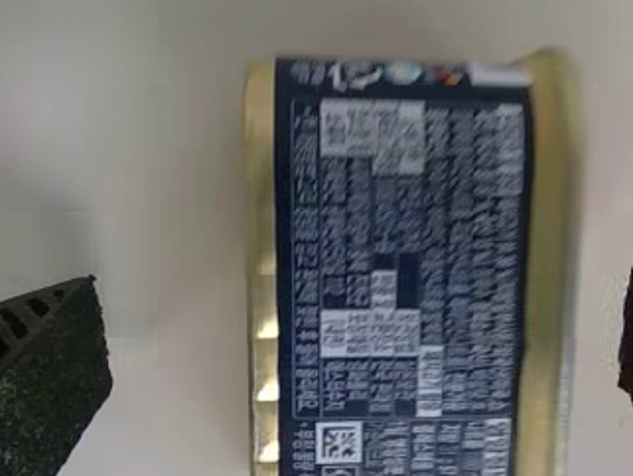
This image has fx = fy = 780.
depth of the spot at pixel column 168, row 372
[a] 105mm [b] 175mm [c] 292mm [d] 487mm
[b] 175mm
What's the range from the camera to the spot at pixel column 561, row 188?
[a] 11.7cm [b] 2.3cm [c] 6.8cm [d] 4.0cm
[a] 11.7cm
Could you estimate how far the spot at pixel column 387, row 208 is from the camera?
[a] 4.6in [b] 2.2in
[a] 4.6in
